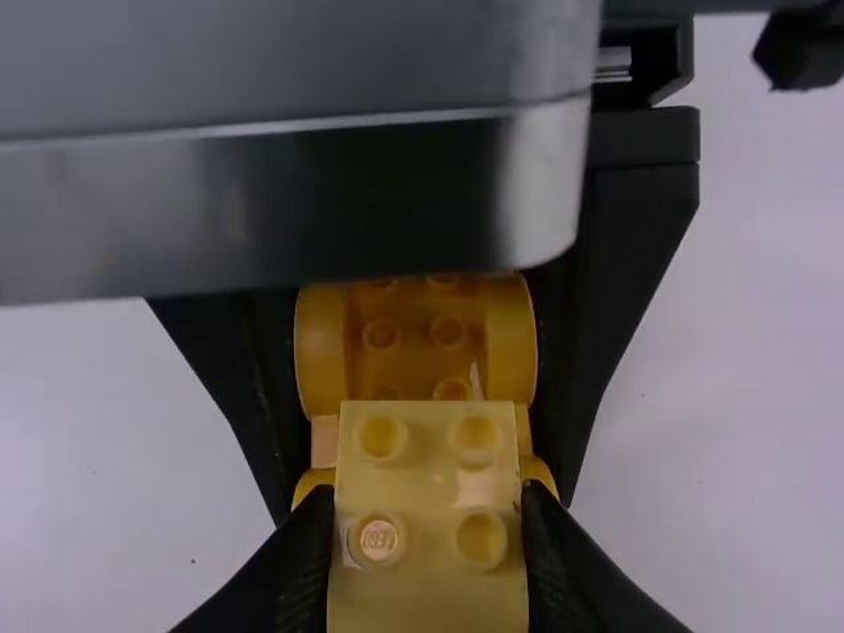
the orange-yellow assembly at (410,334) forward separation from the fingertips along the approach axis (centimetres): 2.5
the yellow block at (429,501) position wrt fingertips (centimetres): 0.0 right; 0.8 up; 0.5 back
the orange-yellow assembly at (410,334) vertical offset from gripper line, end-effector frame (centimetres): 2.4 up
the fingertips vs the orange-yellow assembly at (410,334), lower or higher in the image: lower
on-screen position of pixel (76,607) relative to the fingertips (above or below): below
